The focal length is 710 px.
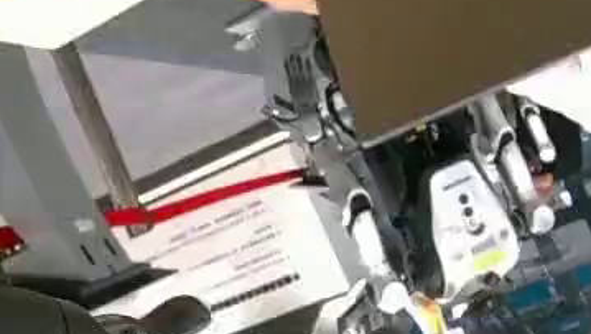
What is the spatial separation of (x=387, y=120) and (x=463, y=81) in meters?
0.042

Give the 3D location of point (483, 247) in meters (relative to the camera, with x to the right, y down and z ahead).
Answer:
(0.564, 0.243, 2.148)

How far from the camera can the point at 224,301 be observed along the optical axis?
821.1cm

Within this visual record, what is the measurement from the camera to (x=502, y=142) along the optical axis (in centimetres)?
235.8

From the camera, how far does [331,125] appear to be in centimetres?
222.0

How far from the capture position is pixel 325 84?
2264 mm

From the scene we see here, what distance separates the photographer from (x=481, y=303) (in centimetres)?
229.7

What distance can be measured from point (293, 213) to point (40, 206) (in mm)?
6603

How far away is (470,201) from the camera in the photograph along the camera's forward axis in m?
2.160

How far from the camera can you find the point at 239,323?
8178mm

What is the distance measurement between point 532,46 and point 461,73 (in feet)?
0.114

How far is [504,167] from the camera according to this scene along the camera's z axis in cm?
236.3

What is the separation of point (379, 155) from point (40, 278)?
1143 millimetres

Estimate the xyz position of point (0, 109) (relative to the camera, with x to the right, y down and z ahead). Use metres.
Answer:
(-0.633, -0.124, 1.522)

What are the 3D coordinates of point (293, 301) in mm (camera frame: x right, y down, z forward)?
(-21, 1526, 8060)

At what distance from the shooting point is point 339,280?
7981 mm
